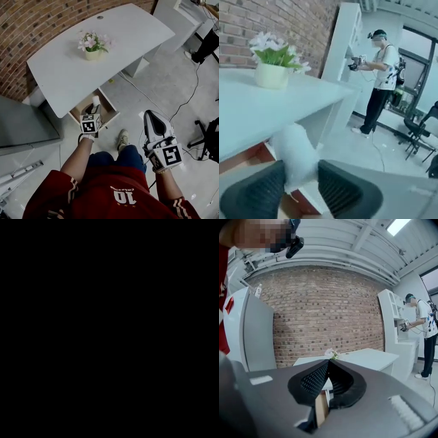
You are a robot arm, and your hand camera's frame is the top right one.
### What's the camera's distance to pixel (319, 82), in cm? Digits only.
81.2

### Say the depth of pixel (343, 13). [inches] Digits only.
49.1

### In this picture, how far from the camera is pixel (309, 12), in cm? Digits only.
85.6

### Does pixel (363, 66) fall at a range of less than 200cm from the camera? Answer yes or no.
yes

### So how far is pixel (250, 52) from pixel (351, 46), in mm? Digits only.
1442

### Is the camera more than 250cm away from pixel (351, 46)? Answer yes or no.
no

